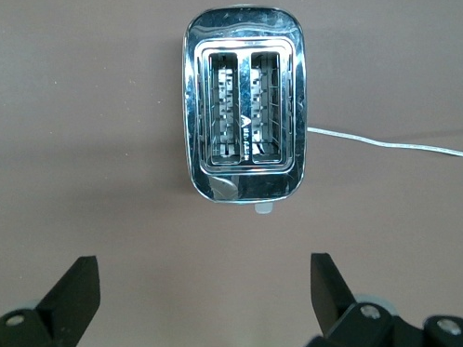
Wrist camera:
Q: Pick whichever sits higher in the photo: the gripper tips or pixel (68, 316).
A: The gripper tips
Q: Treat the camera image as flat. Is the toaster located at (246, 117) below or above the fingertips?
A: Above
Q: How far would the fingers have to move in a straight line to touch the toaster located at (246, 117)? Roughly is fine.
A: Around 31 centimeters
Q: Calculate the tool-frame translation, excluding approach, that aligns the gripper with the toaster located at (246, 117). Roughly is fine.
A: Right 4 centimeters, up 4 centimeters
